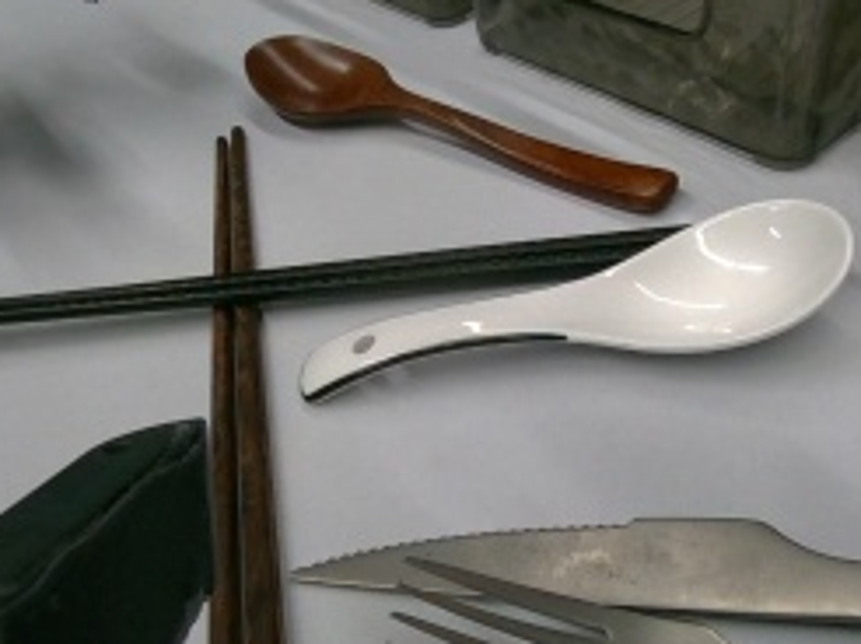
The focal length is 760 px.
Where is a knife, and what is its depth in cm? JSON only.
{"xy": [722, 568], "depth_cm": 14.4}
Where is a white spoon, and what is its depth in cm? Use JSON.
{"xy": [747, 271], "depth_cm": 18.0}
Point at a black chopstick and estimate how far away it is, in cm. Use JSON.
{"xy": [558, 257], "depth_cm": 20.7}
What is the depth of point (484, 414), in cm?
18.1
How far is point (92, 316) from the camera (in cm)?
22.2
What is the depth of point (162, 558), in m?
0.072
